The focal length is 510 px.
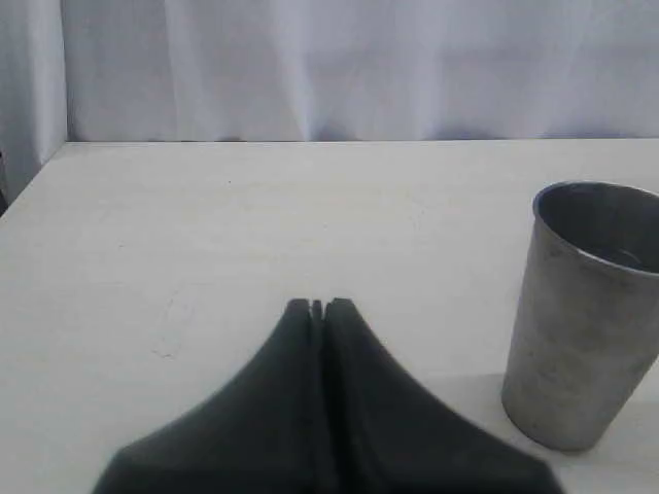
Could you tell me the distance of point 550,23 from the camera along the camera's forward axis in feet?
2.087

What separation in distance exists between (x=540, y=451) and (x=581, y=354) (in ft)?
0.268

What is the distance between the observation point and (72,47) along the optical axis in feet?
1.992

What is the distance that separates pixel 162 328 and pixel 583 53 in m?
0.610

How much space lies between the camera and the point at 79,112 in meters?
0.649

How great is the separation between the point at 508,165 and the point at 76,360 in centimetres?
50.8

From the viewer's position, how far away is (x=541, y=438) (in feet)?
0.992

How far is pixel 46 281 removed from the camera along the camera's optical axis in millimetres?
425

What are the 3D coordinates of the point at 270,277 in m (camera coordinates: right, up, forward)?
(-0.049, -0.046, 0.433)

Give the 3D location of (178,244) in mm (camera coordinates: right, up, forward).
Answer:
(-139, -19, 475)

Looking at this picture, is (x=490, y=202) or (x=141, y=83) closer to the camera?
(x=490, y=202)

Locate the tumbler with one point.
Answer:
[583, 314]

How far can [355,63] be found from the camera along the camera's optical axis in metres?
0.643

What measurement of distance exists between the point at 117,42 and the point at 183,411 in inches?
18.40

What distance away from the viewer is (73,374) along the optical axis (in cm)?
34.4

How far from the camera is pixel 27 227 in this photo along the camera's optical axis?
0.494 metres

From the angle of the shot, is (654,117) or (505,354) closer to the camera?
(505,354)

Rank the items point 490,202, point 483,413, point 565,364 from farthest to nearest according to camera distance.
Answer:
point 490,202, point 483,413, point 565,364
